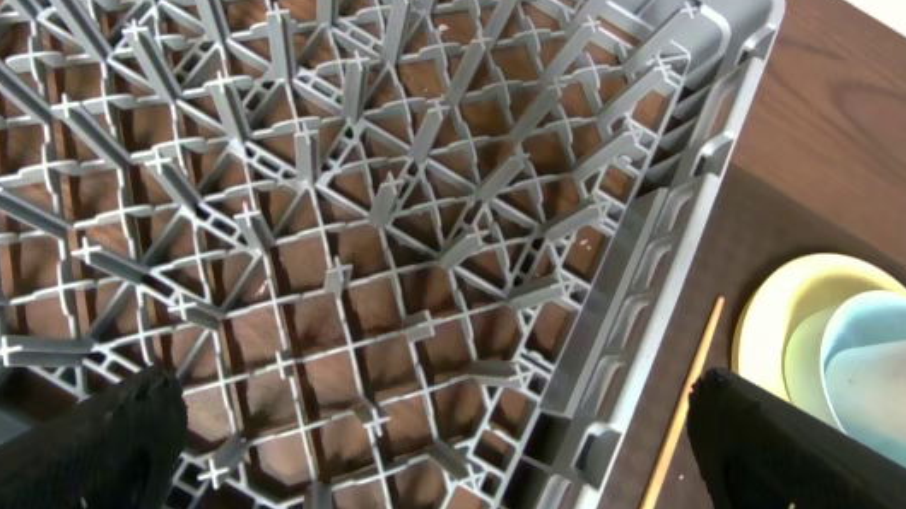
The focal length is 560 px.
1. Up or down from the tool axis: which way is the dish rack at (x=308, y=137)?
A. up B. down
B
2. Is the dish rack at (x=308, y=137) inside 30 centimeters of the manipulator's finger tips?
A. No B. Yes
B
